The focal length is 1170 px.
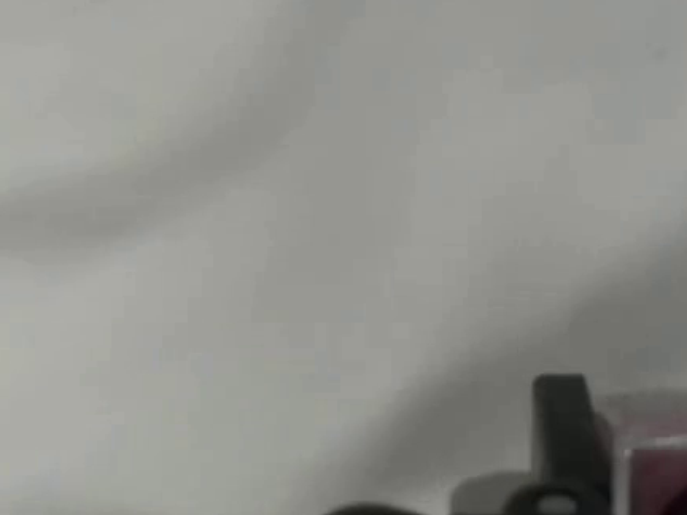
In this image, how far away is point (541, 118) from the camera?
0.23 metres

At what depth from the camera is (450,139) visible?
0.23 meters

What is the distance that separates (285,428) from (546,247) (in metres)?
0.06

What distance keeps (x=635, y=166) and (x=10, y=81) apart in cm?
12.2

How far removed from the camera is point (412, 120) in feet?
0.75

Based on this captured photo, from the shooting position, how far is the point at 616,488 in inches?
5.37

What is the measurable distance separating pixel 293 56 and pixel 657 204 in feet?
0.25

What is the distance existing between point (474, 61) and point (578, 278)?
4.8 centimetres

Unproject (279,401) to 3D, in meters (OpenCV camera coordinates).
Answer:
(-0.012, 0.029, 0.236)

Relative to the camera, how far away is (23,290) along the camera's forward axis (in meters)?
0.23

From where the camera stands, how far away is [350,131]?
9.04 inches

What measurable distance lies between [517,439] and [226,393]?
0.06 meters

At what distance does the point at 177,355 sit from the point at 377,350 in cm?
3.9

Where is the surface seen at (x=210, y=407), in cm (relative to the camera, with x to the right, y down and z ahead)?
(-2.6, 3.0, 23.6)

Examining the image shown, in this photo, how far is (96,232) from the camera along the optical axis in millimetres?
233

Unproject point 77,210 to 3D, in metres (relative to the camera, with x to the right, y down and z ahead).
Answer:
(-0.051, -0.009, 0.233)

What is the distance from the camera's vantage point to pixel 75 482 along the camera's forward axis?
238mm

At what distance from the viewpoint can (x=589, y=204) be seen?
229 millimetres
